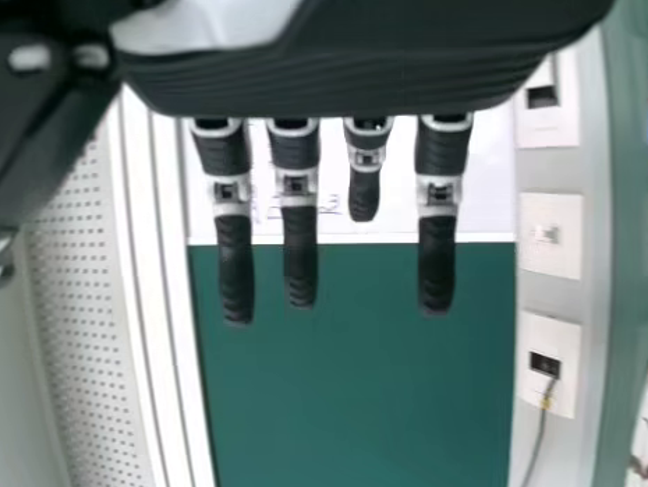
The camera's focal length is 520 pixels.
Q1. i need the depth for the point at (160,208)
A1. That's 0.791 m.

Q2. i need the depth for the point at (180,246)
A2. That's 0.791 m.

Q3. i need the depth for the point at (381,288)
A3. That's 0.699 m.

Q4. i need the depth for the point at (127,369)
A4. That's 0.874 m.

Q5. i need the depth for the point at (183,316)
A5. That's 0.809 m.

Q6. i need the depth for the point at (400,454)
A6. That's 0.720 m.

